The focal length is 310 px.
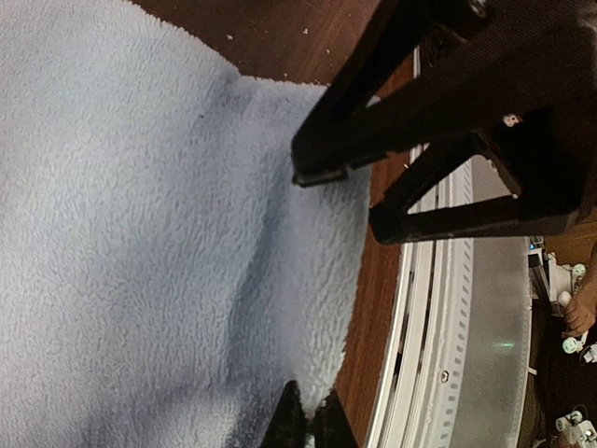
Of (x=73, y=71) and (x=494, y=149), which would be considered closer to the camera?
(x=73, y=71)

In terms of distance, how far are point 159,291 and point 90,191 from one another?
0.036 meters

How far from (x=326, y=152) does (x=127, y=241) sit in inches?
2.40

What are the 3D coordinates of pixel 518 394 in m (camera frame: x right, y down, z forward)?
(0.381, 0.290, 0.426)

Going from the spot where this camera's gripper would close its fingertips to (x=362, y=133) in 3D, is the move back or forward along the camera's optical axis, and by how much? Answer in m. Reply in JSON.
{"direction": "back", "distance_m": 0.022}

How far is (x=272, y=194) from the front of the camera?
10.7 centimetres

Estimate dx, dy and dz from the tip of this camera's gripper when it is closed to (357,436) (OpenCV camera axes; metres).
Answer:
(0.027, 0.059, 0.054)

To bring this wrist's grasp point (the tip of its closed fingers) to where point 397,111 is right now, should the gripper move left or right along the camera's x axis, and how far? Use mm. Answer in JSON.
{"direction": "right", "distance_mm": 19}

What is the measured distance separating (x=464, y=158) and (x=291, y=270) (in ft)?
0.292

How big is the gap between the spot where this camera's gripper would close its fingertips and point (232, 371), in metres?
0.026

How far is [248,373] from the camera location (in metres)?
0.090

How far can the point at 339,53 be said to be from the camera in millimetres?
191

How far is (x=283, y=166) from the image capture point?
110 mm

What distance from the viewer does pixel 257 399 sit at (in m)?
0.088

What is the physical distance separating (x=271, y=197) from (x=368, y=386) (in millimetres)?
119

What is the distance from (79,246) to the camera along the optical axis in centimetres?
7.0

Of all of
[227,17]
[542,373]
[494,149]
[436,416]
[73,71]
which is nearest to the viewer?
[73,71]

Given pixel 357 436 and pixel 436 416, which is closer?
pixel 357 436

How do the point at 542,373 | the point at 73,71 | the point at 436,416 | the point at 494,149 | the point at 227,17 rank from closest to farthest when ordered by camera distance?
1. the point at 73,71
2. the point at 494,149
3. the point at 227,17
4. the point at 436,416
5. the point at 542,373

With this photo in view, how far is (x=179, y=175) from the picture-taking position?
0.310 feet

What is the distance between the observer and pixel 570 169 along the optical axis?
0.076 meters

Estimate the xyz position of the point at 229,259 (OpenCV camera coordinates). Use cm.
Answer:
(-2.5, 0.8, 10.0)

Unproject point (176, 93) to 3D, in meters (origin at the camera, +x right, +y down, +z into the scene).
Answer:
(-0.046, -0.049, 0.096)

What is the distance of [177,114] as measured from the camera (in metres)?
0.096

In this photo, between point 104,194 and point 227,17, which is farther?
point 227,17

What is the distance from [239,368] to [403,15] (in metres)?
0.116

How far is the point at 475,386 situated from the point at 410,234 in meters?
0.257
